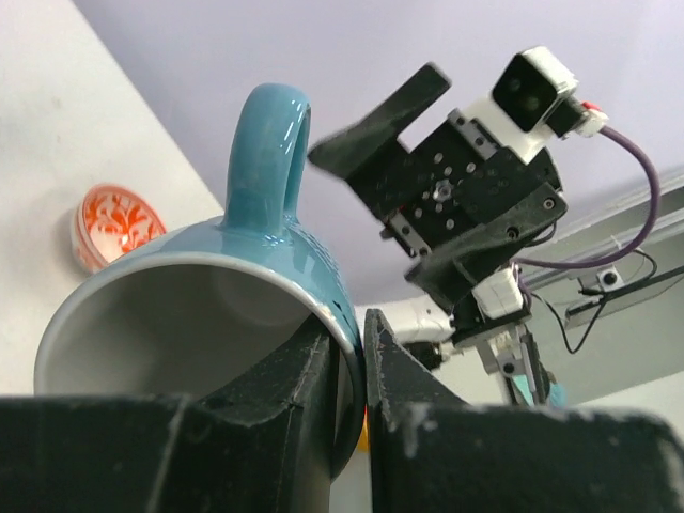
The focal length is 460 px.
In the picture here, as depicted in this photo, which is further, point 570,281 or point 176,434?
point 570,281

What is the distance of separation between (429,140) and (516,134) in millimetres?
61

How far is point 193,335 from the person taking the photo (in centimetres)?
16.3

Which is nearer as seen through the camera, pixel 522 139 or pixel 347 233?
pixel 522 139

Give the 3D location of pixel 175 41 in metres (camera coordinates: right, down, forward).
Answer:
(-0.257, -0.334, 0.733)

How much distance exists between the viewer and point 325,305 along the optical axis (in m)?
0.110

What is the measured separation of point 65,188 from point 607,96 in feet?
2.700

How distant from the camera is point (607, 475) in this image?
0.094ft

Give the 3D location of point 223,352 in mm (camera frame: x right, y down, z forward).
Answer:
(-42, 35, 169)

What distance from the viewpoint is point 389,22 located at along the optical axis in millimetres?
707

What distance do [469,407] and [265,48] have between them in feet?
2.583

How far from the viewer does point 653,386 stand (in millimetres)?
2375

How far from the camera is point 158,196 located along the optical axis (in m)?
0.671

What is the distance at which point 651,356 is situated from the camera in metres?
2.523

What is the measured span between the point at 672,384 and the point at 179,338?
2925mm

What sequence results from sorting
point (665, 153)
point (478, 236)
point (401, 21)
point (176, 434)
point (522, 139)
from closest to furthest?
1. point (176, 434)
2. point (478, 236)
3. point (522, 139)
4. point (401, 21)
5. point (665, 153)

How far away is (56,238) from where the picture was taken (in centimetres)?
48.7

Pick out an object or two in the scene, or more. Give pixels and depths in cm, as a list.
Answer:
- mug (239, 311): 17.4 cm
